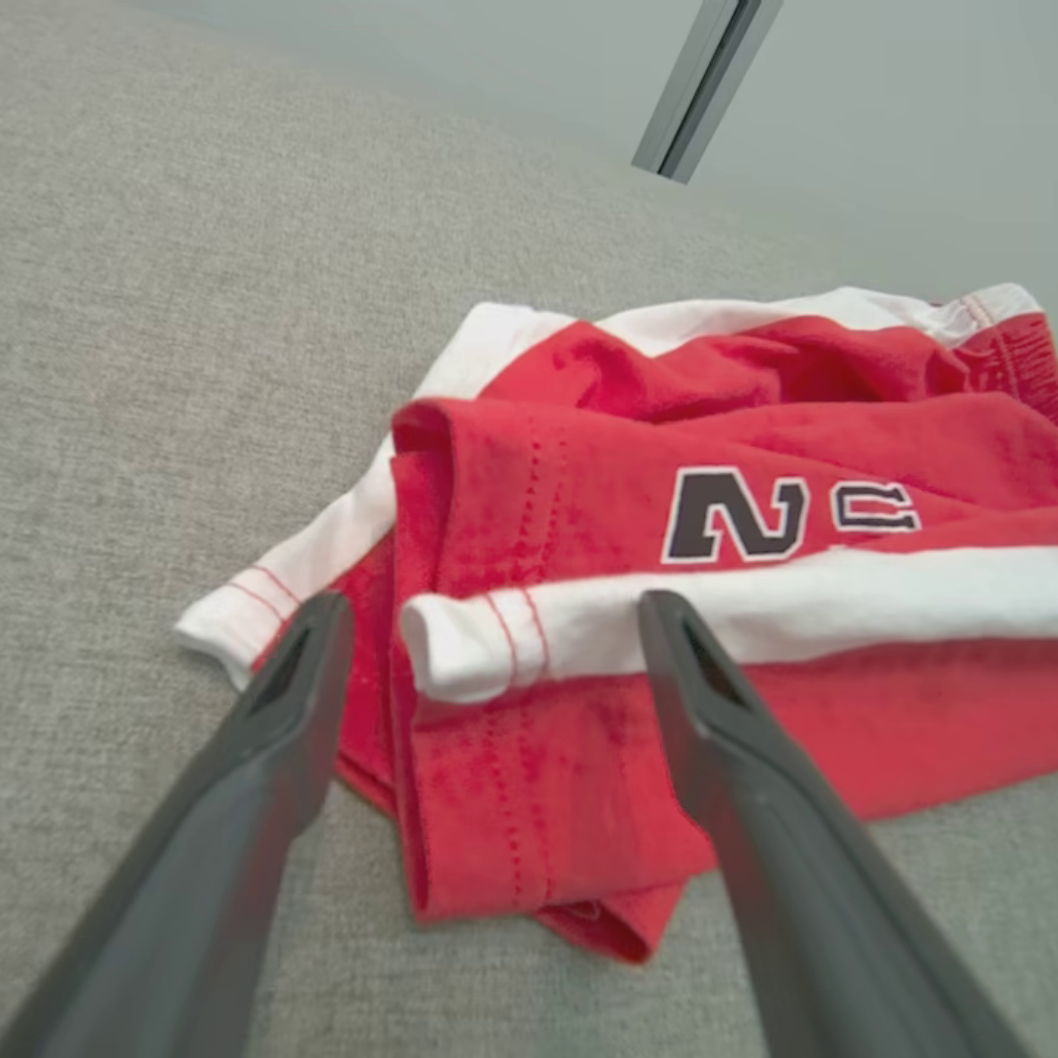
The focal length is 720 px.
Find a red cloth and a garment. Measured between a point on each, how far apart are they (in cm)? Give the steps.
Red cloth: pixel (516, 781), depth: about 11.7 cm
Garment: pixel (895, 490), depth: about 15.2 cm
Offset in the image plane: about 9.5 cm
Depth offset = 15.2 - 11.7 = 3.5 cm
Straight-line distance = sqrt(offset in the image plane^2 + depth offset^2) = sqrt(9.5^2 + 3.5^2) = 10.1 cm
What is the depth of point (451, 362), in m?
0.156
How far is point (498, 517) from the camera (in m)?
0.111
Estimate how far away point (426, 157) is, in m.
0.280
